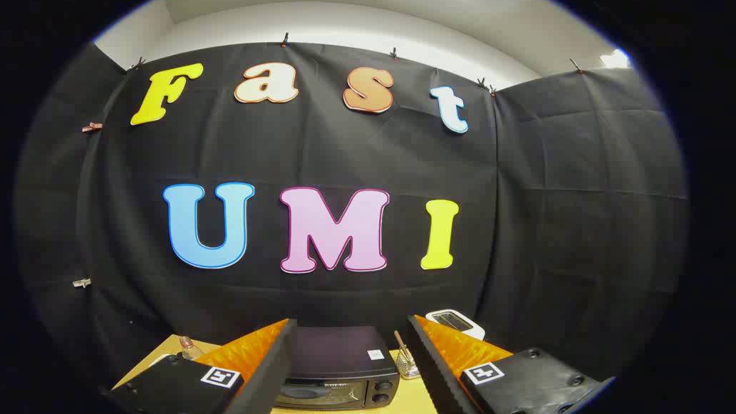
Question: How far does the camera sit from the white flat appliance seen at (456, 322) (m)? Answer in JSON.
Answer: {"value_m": 0.637}

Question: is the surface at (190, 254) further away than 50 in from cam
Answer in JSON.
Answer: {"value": false}

